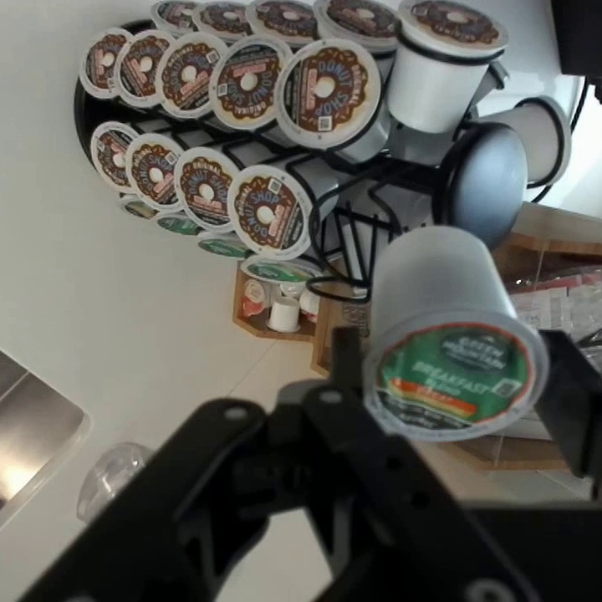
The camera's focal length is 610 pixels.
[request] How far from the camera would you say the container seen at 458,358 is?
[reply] About 145 mm
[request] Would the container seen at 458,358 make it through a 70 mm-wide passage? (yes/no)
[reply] Yes
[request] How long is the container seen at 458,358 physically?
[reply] About 61 mm
